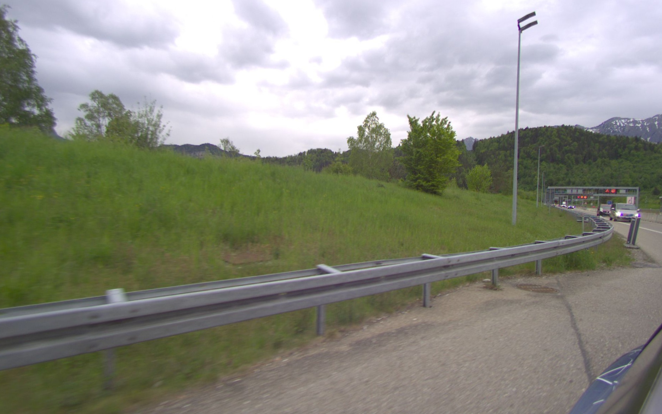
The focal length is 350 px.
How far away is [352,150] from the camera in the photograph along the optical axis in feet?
121

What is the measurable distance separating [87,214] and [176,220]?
4.91 feet

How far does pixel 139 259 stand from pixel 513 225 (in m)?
16.7

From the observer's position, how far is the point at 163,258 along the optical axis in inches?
214

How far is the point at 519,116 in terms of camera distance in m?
18.2

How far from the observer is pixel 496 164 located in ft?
244

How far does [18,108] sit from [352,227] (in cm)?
2704

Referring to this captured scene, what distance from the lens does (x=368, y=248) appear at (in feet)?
26.2

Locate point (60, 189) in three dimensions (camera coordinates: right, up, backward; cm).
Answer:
(-533, 33, -686)

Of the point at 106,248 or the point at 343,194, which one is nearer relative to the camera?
the point at 106,248

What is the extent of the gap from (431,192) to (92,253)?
23.4 metres

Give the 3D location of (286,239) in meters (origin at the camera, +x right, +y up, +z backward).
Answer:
(-0.93, -0.66, -7.42)

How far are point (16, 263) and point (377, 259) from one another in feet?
19.2

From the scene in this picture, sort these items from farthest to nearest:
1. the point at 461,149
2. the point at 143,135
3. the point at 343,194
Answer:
1. the point at 461,149
2. the point at 143,135
3. the point at 343,194

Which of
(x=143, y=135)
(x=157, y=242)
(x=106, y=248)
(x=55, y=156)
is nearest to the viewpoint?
(x=106, y=248)

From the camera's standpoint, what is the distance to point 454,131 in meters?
26.5

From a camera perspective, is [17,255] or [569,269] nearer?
[17,255]

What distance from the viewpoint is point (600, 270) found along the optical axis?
8.06 m

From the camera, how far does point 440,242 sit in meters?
10.0

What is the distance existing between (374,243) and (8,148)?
9.47m

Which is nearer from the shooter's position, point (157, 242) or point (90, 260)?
point (90, 260)

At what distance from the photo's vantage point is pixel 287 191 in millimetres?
10918

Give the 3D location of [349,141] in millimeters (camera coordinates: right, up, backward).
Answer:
(2104, 7108, -39694)
